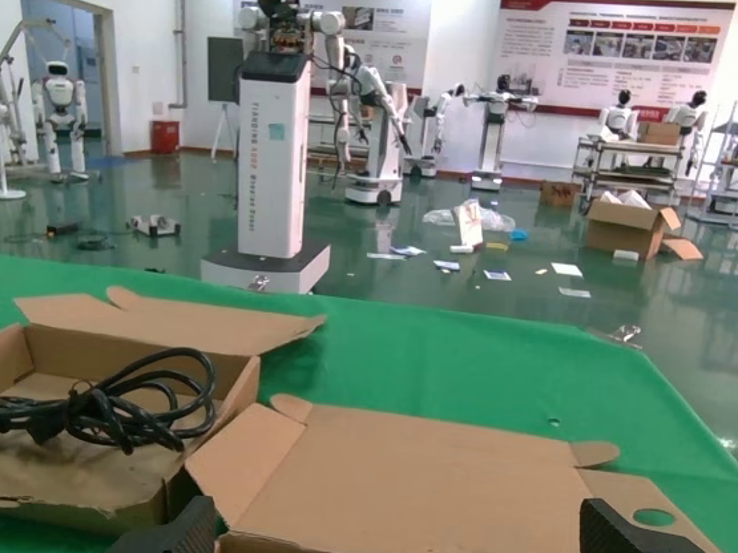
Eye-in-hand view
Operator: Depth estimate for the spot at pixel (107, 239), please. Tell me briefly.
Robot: About 373 centimetres.
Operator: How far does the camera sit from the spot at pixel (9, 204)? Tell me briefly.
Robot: That's 446 centimetres.
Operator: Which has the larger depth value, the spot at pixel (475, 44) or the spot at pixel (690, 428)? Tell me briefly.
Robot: The spot at pixel (475, 44) sits farther back.
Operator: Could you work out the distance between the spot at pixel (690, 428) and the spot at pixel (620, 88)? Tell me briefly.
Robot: Close to 660 centimetres.
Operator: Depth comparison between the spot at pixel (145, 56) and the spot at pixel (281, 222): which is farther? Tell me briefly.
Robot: That's the spot at pixel (145, 56).
